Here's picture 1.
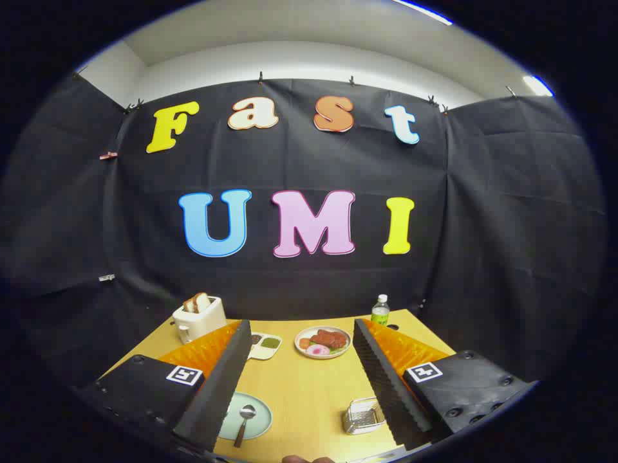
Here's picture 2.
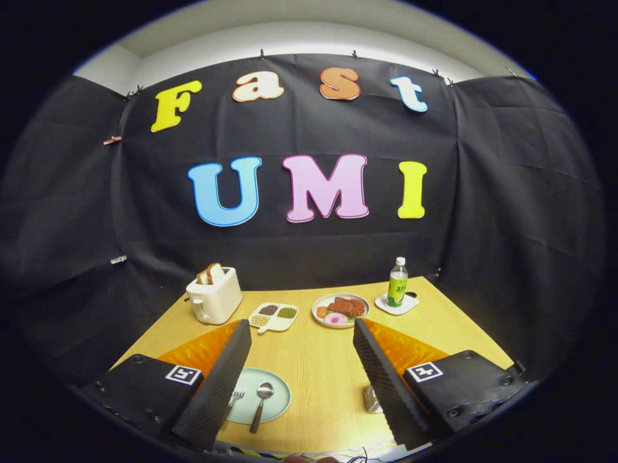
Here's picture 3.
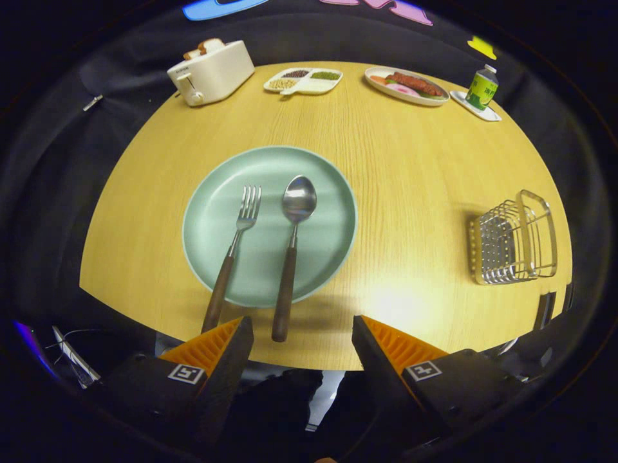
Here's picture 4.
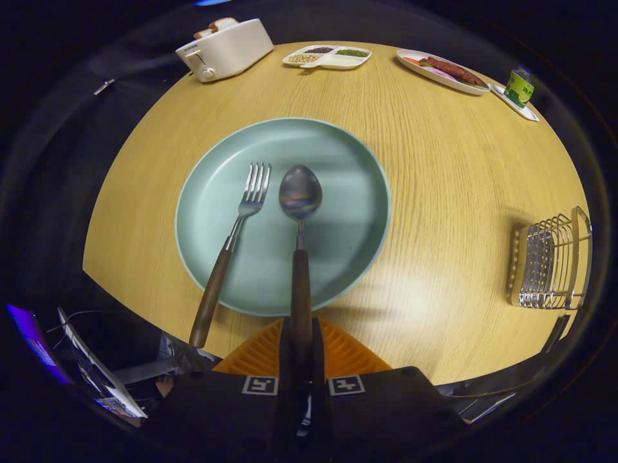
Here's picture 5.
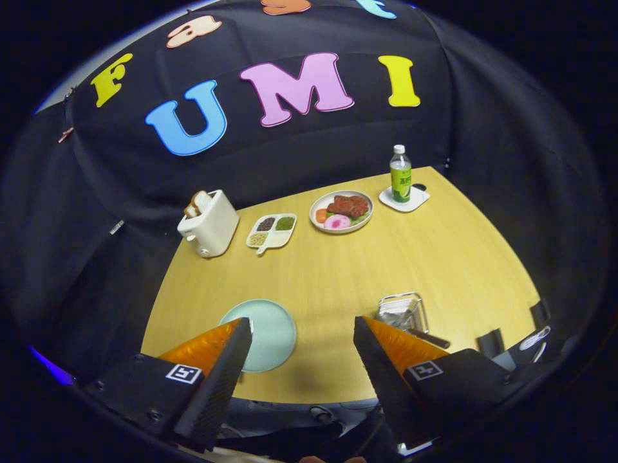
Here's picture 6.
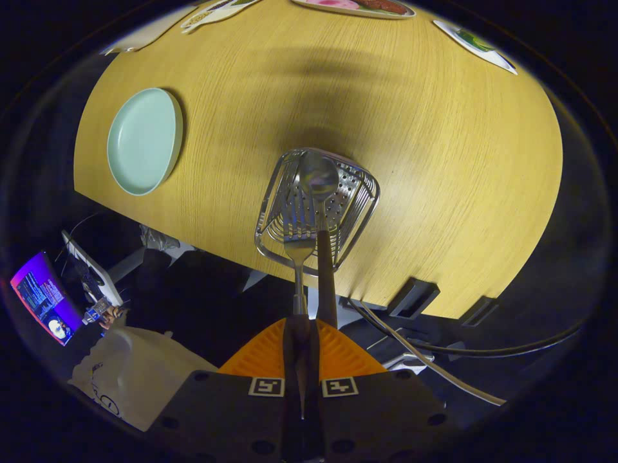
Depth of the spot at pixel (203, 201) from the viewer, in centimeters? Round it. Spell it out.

Twenty-eight centimetres.

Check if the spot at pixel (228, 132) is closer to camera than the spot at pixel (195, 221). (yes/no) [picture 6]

Yes.

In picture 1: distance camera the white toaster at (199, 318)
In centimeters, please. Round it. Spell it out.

Fifty-nine centimetres.

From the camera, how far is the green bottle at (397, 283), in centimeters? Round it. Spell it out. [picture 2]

Sixty-four centimetres.

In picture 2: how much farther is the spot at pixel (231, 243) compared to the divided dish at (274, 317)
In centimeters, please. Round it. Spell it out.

Twenty-four centimetres.

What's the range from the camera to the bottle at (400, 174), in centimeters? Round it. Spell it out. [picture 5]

Fifty-four centimetres.

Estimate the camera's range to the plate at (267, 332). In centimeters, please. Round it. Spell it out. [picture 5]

Forty-one centimetres.

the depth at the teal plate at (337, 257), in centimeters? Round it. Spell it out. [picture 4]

Eighteen centimetres.

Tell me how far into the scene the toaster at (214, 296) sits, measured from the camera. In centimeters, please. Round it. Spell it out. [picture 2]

Sixty-two centimetres.

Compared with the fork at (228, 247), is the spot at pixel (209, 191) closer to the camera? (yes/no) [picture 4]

No.

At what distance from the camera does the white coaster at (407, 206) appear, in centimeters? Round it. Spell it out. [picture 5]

Sixty-one centimetres.

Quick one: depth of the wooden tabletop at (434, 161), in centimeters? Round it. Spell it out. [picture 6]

Twenty centimetres.

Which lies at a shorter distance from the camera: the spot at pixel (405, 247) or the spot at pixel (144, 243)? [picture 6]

The spot at pixel (405, 247).

